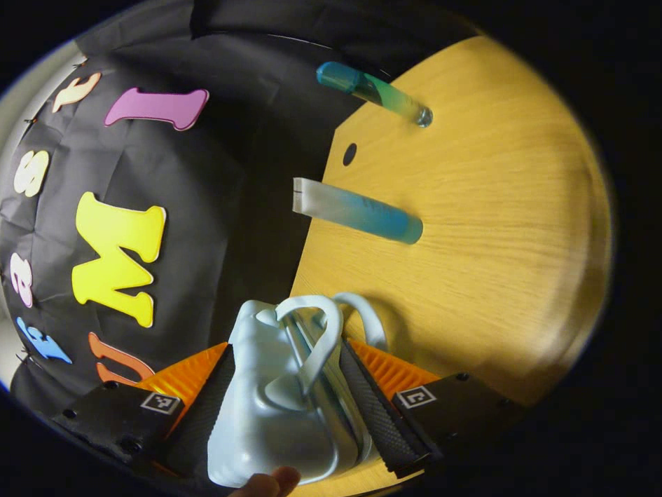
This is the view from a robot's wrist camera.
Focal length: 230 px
the table @ (x=472, y=226) or point (x=249, y=233) nearer camera: table @ (x=472, y=226)
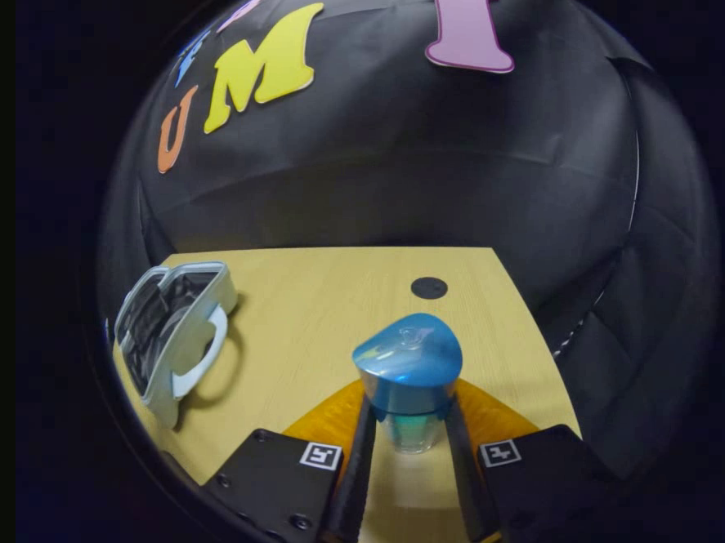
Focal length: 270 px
point (x=360, y=121) or point (x=270, y=281) nearer camera: point (x=360, y=121)
